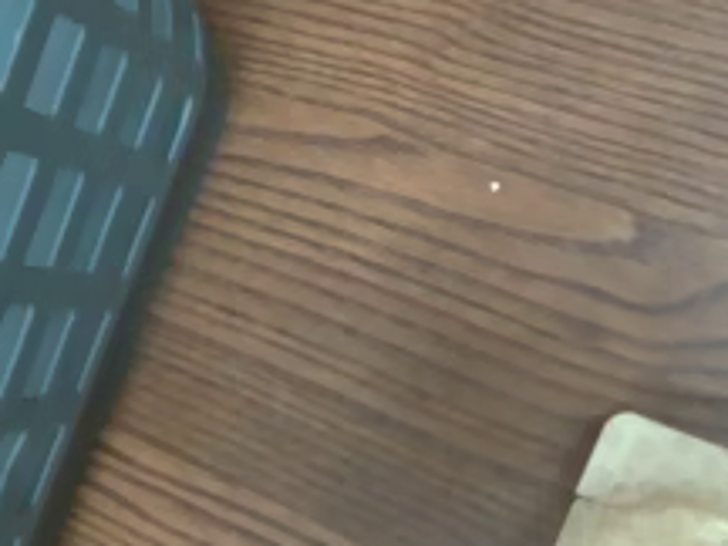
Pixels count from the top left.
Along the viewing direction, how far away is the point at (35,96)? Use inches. 9.9
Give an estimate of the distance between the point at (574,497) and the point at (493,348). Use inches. 1.9
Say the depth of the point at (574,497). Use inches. 12.6
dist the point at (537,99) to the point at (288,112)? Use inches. 3.3
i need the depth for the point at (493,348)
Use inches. 13.1
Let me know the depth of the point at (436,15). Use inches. 13.8
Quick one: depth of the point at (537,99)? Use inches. 13.3
